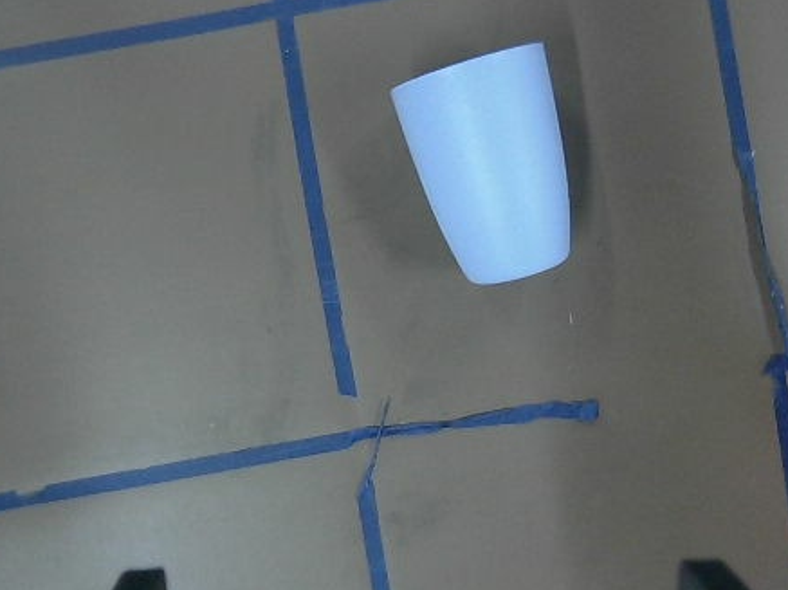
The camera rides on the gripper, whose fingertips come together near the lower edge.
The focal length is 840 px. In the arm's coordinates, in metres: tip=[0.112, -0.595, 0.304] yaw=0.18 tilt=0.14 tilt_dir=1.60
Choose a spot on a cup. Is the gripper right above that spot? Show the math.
Cup: at (478, 118)
Spot straight below the gripper: (372, 403)
Error right in the image ~ 0.051 m
Error up in the image ~ 0.140 m
Image right, in the arm's axes = (cos(yaw), sin(yaw)) = (cos(0.18), sin(0.18)) = (0.984, 0.179)
Image up, in the arm's axes = (-sin(yaw), cos(yaw)) = (-0.179, 0.984)
Move = error right * image right + error up * image up = 0.051 * (0.984, 0.179) + 0.140 * (-0.179, 0.984) = (0.025, 0.147) m
New position = tip + move = (0.112, -0.595) + (0.025, 0.147) = (0.137, -0.448) m
Distance to move = sqrt(0.025**2 + 0.147**2) = 0.149 m
Lined up (within 0.02 m)? 0.149 >= 0.02, so no
